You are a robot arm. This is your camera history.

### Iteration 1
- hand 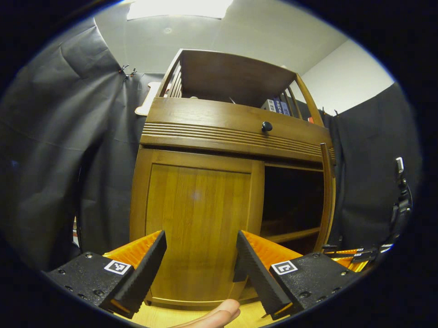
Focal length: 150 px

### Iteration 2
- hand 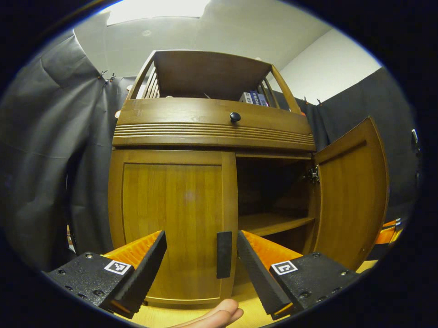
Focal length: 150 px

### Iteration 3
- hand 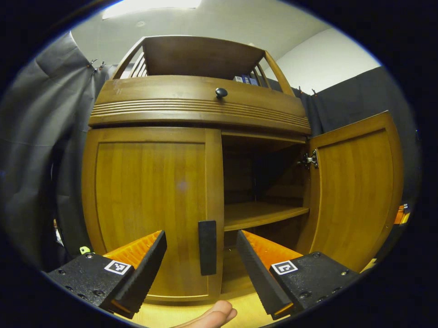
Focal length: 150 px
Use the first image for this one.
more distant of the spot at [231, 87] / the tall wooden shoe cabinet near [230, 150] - the spot at [231, 87]
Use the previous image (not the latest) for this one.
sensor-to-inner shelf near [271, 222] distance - 39.6 centimetres
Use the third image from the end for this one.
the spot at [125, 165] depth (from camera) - 58.4 centimetres
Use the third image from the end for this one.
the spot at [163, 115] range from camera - 28.4 centimetres
